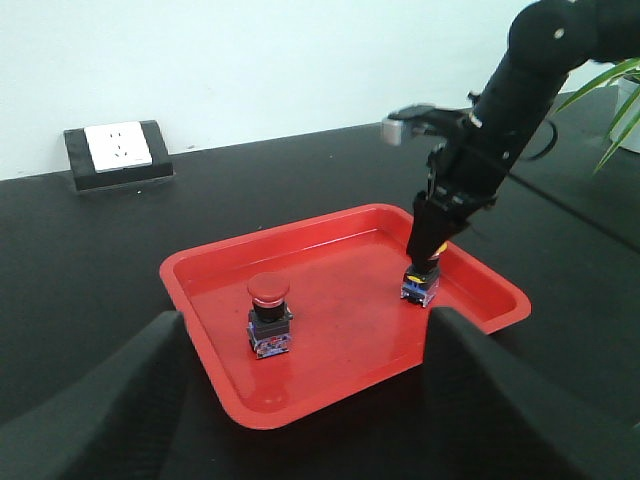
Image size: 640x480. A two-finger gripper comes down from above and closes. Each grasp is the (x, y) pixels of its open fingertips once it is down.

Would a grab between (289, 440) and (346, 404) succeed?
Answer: No

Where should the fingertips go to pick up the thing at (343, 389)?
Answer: [[280, 405], [294, 467]]

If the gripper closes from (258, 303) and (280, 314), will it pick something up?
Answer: No

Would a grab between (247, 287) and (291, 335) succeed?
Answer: Yes

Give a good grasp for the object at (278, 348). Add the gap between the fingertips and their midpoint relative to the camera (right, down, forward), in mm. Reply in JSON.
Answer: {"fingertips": [[237, 310], [300, 308]], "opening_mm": 57, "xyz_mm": [-37, 84, 455]}

